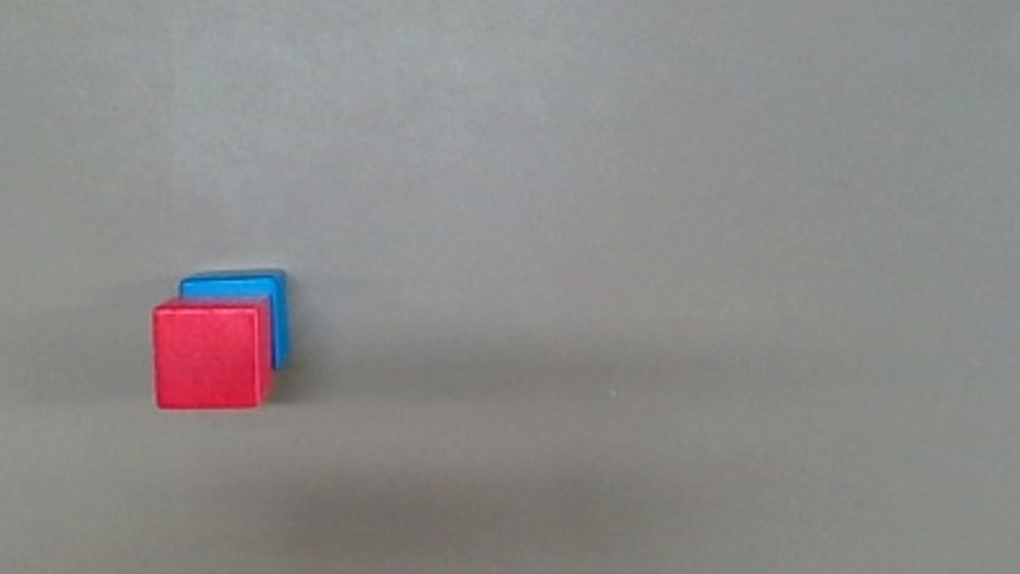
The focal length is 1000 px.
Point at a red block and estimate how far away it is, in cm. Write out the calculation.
Position in the image: (215, 361)
Edge pixels: (155, 353), (269, 353)
Size in the image = 269 - 155 = 114 px
Actual size ≈ 5.2 cm
Distance = focal length · actual size / size in the image = 1000 · 5.2 / 114 = 45.6 cm
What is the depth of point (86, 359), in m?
0.563
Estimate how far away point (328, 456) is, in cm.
56.8
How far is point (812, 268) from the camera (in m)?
0.550
